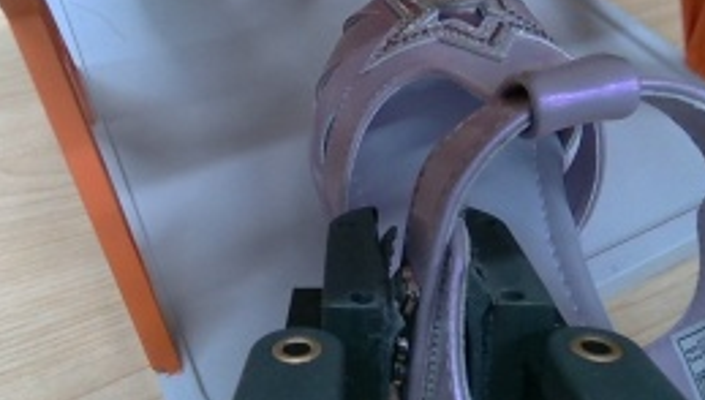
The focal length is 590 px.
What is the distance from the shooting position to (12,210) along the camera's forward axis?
204 mm

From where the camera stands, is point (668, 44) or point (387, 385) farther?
point (668, 44)

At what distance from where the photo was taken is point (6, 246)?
0.194 m

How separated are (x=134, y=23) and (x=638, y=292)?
0.762 ft

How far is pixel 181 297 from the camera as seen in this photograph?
0.564 ft

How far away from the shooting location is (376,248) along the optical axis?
0.298ft

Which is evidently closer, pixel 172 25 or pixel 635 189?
pixel 635 189

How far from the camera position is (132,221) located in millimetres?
188

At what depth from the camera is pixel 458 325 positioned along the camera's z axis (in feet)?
0.261

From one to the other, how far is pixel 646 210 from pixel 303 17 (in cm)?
16.6

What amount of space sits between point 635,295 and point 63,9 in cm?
26.7

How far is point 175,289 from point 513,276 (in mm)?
119

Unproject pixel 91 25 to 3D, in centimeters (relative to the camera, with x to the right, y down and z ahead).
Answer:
(-11.6, -7.8, 26.5)

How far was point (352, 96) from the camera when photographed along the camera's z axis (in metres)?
0.132

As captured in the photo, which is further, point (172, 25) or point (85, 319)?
point (172, 25)

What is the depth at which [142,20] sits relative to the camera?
0.269m

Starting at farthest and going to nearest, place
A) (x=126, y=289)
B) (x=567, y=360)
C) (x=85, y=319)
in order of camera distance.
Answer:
1. (x=85, y=319)
2. (x=126, y=289)
3. (x=567, y=360)

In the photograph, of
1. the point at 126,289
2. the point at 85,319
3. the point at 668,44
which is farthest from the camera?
the point at 668,44

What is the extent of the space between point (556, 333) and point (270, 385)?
3.6 cm

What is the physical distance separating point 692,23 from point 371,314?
230mm

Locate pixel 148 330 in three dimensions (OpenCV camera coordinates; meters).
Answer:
(-0.052, 0.033, 0.149)

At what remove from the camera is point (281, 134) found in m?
0.220

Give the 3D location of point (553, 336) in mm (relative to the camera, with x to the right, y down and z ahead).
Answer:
(25, 17, 72)
